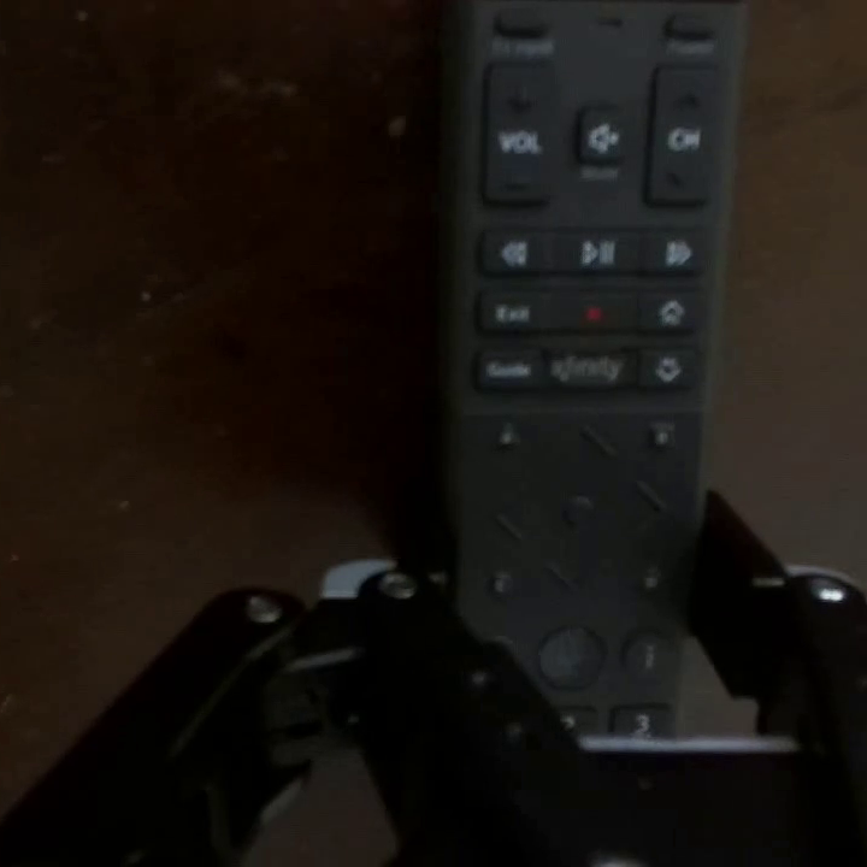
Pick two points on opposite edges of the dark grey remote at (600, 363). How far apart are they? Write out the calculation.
Actual size ≈ 4.2 cm
Edge pixels: (444, 354), (710, 371)
Size in pixels = sqrt((710 - 444)^2 + (371 - 354)^2) = 267 px
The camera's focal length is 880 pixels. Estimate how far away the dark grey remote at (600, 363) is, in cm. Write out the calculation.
Depth = focal length * actual size / size in pixels = 880 * 4.2 / 267 = 13.8 cm
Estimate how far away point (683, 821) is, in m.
0.09
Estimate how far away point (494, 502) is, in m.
0.14
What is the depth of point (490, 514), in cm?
14.4
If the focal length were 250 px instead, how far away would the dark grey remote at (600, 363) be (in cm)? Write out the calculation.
Depth = focal length * actual size / size in pixels = 250 * 4.2 / 267 = 3.9 cm
